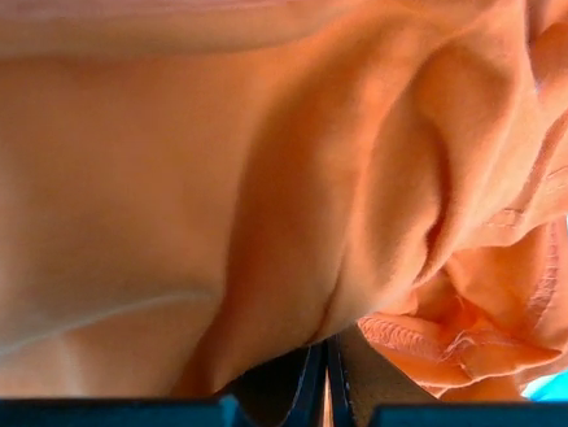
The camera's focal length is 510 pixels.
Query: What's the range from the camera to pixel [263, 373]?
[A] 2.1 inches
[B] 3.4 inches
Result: [B]
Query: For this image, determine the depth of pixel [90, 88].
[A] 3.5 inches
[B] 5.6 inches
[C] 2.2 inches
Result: [A]
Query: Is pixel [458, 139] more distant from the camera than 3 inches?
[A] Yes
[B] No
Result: [A]
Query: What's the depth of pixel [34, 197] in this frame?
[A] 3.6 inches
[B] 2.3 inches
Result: [A]
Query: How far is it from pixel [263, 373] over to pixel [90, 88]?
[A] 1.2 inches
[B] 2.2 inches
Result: [B]
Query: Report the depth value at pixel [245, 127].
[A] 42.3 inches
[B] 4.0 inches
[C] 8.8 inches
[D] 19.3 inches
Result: [B]
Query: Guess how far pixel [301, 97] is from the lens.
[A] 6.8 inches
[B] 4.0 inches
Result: [B]
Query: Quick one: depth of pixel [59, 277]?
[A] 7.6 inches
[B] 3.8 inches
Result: [B]
